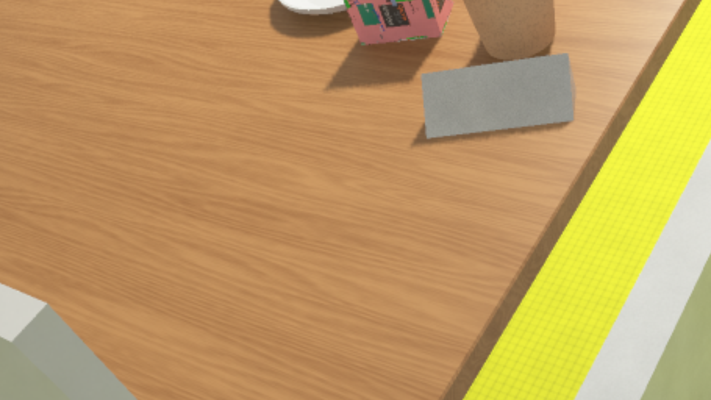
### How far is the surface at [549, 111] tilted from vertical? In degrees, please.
47 degrees

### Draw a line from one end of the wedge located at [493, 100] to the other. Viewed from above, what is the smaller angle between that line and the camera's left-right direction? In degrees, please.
12 degrees

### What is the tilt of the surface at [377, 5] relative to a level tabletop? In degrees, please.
90 degrees

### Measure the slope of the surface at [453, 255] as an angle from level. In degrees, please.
0 degrees

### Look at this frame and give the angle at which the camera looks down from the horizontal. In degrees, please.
40 degrees

